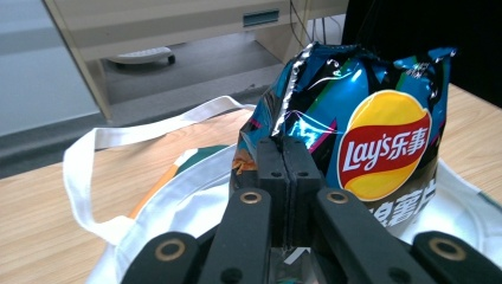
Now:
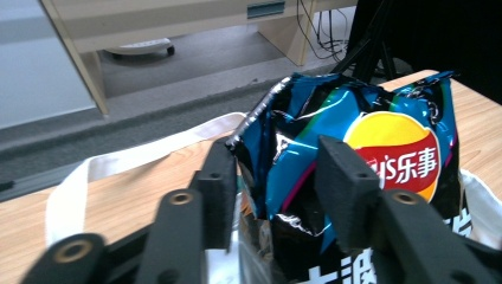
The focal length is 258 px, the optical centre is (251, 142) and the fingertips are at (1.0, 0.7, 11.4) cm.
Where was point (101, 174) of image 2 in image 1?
[106, 143]
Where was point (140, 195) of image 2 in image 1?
[139, 167]
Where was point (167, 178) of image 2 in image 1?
[163, 153]
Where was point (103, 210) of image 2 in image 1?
[107, 178]
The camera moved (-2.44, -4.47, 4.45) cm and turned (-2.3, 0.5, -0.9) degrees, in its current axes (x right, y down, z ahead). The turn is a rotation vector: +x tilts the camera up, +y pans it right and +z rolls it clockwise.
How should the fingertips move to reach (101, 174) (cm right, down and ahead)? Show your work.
In image 1: (106, 143)
Lens distortion: small
With the camera's turn undone = (106, 143) rotated by (2.3, -0.5, 0.9) degrees = (103, 130)
Disparity in y = 130 - 174 = -44 px
Pixels from centre = 130 - 142 = -12 px
Depth = (focal length * move down - pixels from centre * move ahead) / disparity = (258 * (-4.47) - (-12) * 4.45) / (-44) = (-1153.26 - (-53.4)) / (-44) = -1099.86 / (-44) = 25.0 cm
Right of the camera ≈ -14.7 cm
Down from the camera ≈ 3.2 cm
Offset = (right, down, depth) - fingertips = (-14.7, 3.2, 25.0) - (1.0, 0.7, 11.4) = (-15.7, 2.5, 13.6) cm
If I closed now, would that point be between the fingertips? no
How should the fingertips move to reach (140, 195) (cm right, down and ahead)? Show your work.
In image 1: (139, 167)
Lens distortion: small
With the camera's turn undone = (139, 167) rotated by (2.3, -0.5, 0.9) degrees = (136, 155)
Disparity in y = 155 - 195 = -40 px
Pixels from centre = 155 - 142 = 13 px
Depth = (focal length * move down - pixels from centre * move ahead) / disparity = (258 * (-4.47) - 13 * 4.45) / (-40) = (-1153.26 - 57.85) / (-40) = -1211.11 / (-40) = 30.3 cm
Right of the camera = (x - centre x) * depth / focal length = (140 - 251) * 30.3 / 258 = -13.0 cm
Down from the camera = (y - centre y) * depth / focal length = (195 - 142) * 30.3 / 258 = 6.2 cm
Offset = (right, down, depth) - fingertips = (-13.0, 6.2, 30.3) - (1.0, 0.7, 11.4) = (-14.0, 5.5, 18.9) cm
If I closed now, would that point be between the fingertips? no
